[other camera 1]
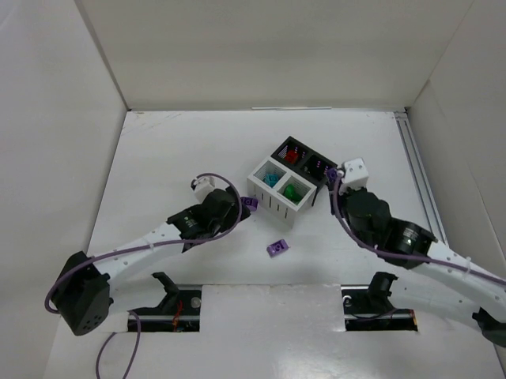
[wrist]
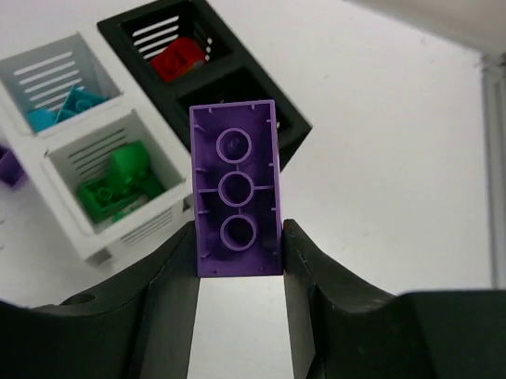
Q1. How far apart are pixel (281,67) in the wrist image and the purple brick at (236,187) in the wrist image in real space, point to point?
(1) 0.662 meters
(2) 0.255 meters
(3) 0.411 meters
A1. 3

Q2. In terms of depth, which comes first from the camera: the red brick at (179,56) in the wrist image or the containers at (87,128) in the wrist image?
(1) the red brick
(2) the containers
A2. 2

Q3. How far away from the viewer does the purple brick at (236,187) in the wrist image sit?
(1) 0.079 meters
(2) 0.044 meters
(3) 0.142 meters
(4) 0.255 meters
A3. 3

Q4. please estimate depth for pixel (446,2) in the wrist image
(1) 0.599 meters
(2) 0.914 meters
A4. 1

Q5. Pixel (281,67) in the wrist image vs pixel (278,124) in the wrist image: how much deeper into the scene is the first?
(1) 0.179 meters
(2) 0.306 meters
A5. 1

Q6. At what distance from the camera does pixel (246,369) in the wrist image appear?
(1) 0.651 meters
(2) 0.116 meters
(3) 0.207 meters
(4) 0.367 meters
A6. 4

